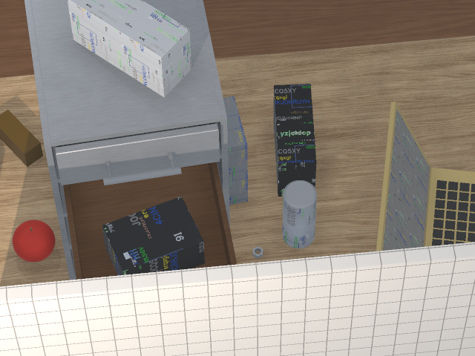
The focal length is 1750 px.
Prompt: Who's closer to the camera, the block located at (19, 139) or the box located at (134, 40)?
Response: the box

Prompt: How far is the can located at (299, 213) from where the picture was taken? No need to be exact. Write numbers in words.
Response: two hundred seventy-six centimetres

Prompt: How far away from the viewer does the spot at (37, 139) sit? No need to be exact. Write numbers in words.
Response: two hundred ninety-eight centimetres

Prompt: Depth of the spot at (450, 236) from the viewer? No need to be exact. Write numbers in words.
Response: two hundred eighty-five centimetres

